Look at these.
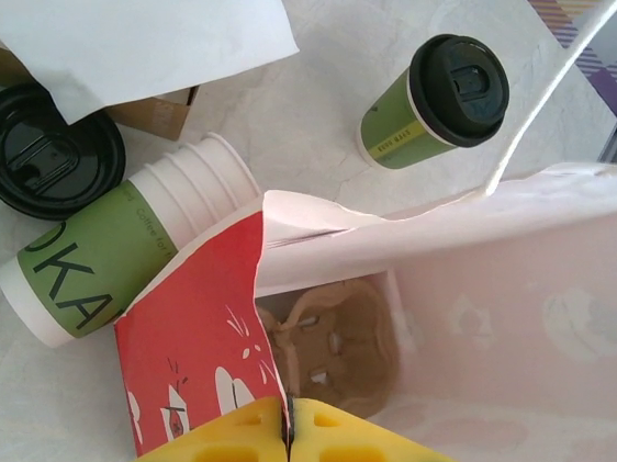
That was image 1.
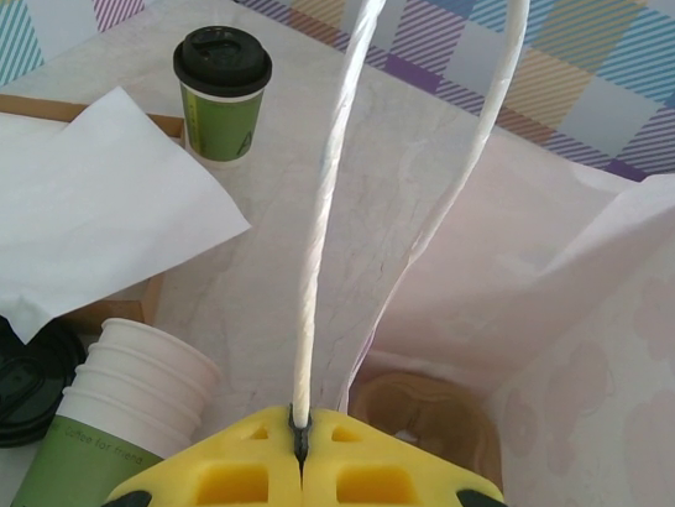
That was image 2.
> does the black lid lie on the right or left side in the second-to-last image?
right
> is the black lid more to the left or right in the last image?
left
